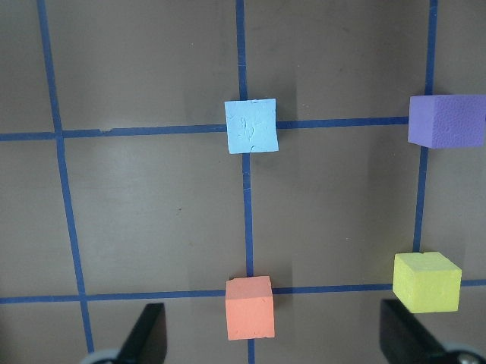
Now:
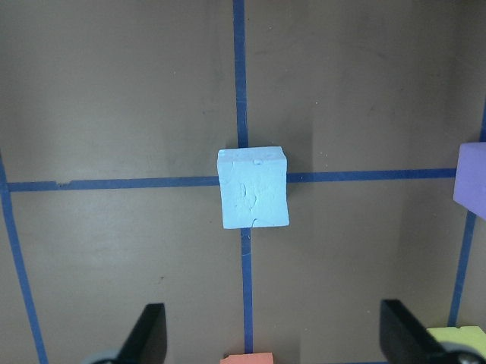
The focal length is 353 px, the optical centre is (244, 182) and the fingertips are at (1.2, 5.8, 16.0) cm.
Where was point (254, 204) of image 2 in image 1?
[252, 134]
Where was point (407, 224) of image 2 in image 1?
[373, 162]
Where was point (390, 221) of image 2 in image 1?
[360, 160]
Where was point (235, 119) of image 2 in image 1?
[238, 79]
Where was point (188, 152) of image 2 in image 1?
[202, 105]
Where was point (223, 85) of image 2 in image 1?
[228, 53]
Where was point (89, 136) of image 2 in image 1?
[127, 93]
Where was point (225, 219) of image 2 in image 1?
[230, 146]
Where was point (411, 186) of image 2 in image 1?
[375, 131]
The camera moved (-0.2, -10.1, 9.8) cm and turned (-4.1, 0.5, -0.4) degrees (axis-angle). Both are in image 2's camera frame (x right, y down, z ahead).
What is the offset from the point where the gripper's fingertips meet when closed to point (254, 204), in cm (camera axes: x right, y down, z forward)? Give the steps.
Match in image 1: (252, 134)
Lens distortion: small
With the camera's turn undone = (252, 134) rotated by (4.1, -0.5, 0.4) degrees = (249, 108)
Parallax in y = 108 - 204 = -96 px
Pixels from centre = 108 - 182 = -74 px
Depth = (focal length · move down - pixels from centre · move ahead) / parallax = (353 · (-10.1) - (-74) · 9.8) / (-96) = (-3565.3 - (-725.2)) / (-96) = -2840.1 / (-96) = 29.6 cm
Right of the camera = (x - centre x) · depth / focal length = (254 - 244) · 29.6 / 353 = 0.8 cm
Down from the camera = (y - centre y) · depth / focal length = (204 - 182) · 29.6 / 353 = 1.8 cm
From the fingertips = (right, down, depth) - fingertips = (0.8, 1.8, 29.6) - (1.2, 5.8, 16.0) = (-0.4, -4.0, 13.6) cm
Between the fingers? no
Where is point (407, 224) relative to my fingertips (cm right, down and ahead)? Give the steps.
Match in image 1: (373, 162)
Lens distortion: small
With the camera's turn undone = (373, 162) rotated by (4.1, -0.5, 0.4) degrees = (371, 138)
Parallax in y = 138 - 224 = -86 px
Pixels from centre = 138 - 182 = -44 px
Depth = (focal length · move down - pixels from centre · move ahead) / parallax = (353 · (-10.1) - (-44) · 9.8) / (-86) = (-3565.3 - (-431.2)) / (-86) = -3134.1 / (-86) = 36.4 cm
Right of the camera = (x - centre x) · depth / focal length = (407 - 244) · 36.4 / 353 = 16.8 cm
Down from the camera = (y - centre y) · depth / focal length = (224 - 182) · 36.4 / 353 = 4.3 cm
From the fingertips = (right, down, depth) - fingertips = (16.8, 4.3, 36.4) - (1.2, 5.8, 16.0) = (15.6, -1.5, 20.4) cm
Between the fingers? no
